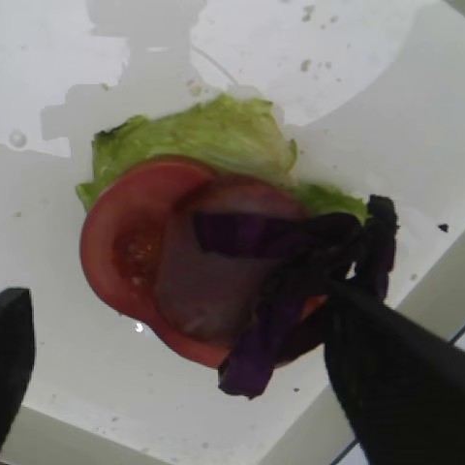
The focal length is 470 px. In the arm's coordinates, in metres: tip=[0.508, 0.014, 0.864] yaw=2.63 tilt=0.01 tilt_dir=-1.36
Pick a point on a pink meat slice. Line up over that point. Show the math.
Pink meat slice: at (205, 291)
Spot straight below the gripper: (179, 263)
Offset right in the picture ≈ 0.009 m
Offset up in the picture ≈ -0.011 m
Picture right, in the arm's axes = (cos(yaw), sin(yaw)) = (cos(2.63), sin(2.63)) = (-0.872, 0.490)
Picture up, in the arm's axes = (-sin(yaw), cos(yaw)) = (-0.490, -0.872)
Move = offset right · picture right + offset up · picture up = 0.009 · (-0.872, 0.490) + (-0.011) · (-0.490, -0.872) = (-0.002, 0.014) m
Target = tip + move = (0.508, 0.014) + (-0.002, 0.014) = (0.506, 0.028) m
Length of the move = √((-0.002)² + 0.014²) = 0.014 m
Lined up before the move (within 0.02 m)? 0.014 < 0.02, so yes
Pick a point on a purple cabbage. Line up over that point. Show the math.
Purple cabbage: at (317, 249)
Spot straight below the gripper: (179, 263)
Offset right in the picture ≈ 0.040 m
Offset up in the picture ≈ 0.008 m
Picture right, in the arm's axes = (cos(yaw), sin(yaw)) = (cos(2.63), sin(2.63)) = (-0.872, 0.490)
Picture up, in the arm's axes = (-sin(yaw), cos(yaw)) = (-0.490, -0.872)
Move = offset right · picture right + offset up · picture up = 0.040 · (-0.872, 0.490) + 0.008 · (-0.490, -0.872) = (-0.039, 0.013) m
Target = tip + move = (0.508, 0.014) + (-0.039, 0.013) = (0.469, 0.027) m
Length of the move = √((-0.039)² + 0.013²) = 0.041 m
Lined up before the move (within 0.02 m)? 0.041 ≥ 0.02, so no
